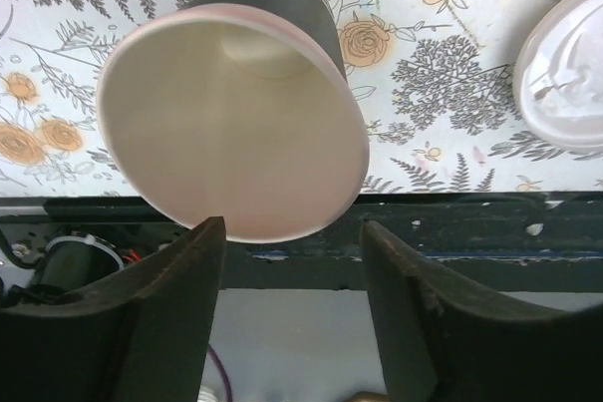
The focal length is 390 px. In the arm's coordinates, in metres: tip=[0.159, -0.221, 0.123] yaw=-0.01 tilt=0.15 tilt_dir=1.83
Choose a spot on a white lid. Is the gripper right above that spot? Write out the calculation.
White lid: pixel (568, 71)
Going straight down, the gripper lands at: (292, 226)
Gap right in the picture ≈ 0.138 m
Gap up in the picture ≈ 0.022 m
Picture right, in the arm's axes = (cos(yaw), sin(yaw)) = (cos(-0.01), sin(-0.01)) = (1.000, -0.010)
Picture up, in the arm's axes = (-sin(yaw), cos(yaw)) = (0.010, 1.000)
Move = gap right × picture right + gap up × picture up = 0.138 × (1.000, -0.010) + 0.022 × (0.010, 1.000) = (0.138, 0.021) m
Target = tip + move = (0.159, -0.221) + (0.138, 0.021) = (0.297, -0.200) m
Distance to move = √(0.138² + 0.021²) = 0.140 m
Lined up (within 0.02 m)? 0.140 ≥ 0.02, so no
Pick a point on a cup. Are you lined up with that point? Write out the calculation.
Cup: pixel (229, 117)
Going straight down, the gripper lands at: (292, 226)
Gap right in the picture ≈ -0.032 m
Gap up in the picture ≈ 0.013 m
Picture right, in the arm's axes = (cos(yaw), sin(yaw)) = (cos(-0.01), sin(-0.01)) = (1.000, -0.010)
Picture up, in the arm's axes = (-sin(yaw), cos(yaw)) = (0.010, 1.000)
Move = gap right × picture right + gap up × picture up = -0.032 × (1.000, -0.010) + 0.013 × (0.010, 1.000) = (-0.032, 0.013) m
Target = tip + move = (0.159, -0.221) + (-0.032, 0.013) = (0.127, -0.208) m
Distance to move = √((-0.032)² + 0.013²) = 0.035 m
Lined up (within 0.02 m)? 0.035 ≥ 0.02, so no
